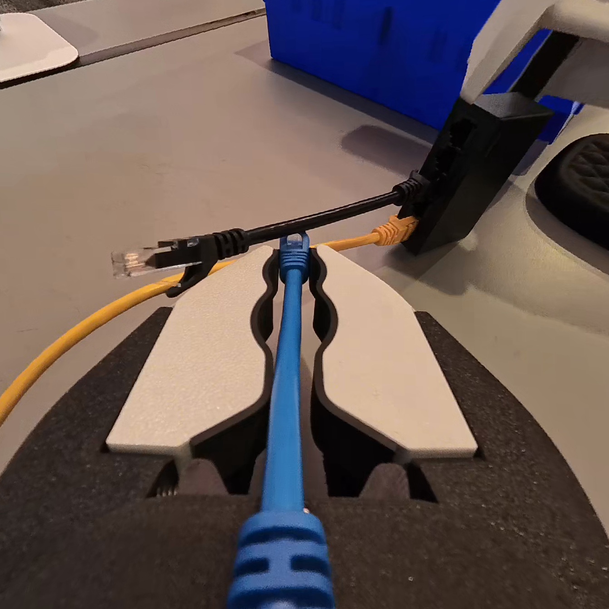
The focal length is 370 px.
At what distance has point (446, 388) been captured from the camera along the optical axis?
0.254ft

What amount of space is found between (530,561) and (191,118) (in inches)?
13.40

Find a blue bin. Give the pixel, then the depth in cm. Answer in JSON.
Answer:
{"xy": [357, 2], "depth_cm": 27.1}

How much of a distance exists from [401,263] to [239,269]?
0.14 meters

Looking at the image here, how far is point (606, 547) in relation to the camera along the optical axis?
0.184 feet

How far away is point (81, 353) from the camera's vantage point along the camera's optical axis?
0.18 m

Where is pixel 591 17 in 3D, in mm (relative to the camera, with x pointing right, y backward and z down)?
(91, -111, -92)

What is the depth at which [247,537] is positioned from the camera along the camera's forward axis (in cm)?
5.1

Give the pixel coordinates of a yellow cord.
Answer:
[50,351]

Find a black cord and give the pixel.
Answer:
(310, 221)

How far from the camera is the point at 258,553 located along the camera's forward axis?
4.9cm

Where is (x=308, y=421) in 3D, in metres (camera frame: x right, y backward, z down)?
(0.001, -0.170, 0.051)

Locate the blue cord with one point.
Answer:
(288,332)

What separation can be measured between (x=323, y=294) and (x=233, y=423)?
0.147 ft

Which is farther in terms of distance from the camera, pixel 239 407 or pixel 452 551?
pixel 239 407

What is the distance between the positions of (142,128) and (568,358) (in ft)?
1.10

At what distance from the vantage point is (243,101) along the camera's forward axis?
32.0cm

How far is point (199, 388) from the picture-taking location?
0.246ft

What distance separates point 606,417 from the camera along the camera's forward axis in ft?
0.59

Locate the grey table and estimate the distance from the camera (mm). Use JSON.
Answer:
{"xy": [97, 167], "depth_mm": 257}

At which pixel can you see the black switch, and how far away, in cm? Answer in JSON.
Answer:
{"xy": [461, 176], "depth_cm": 17.7}
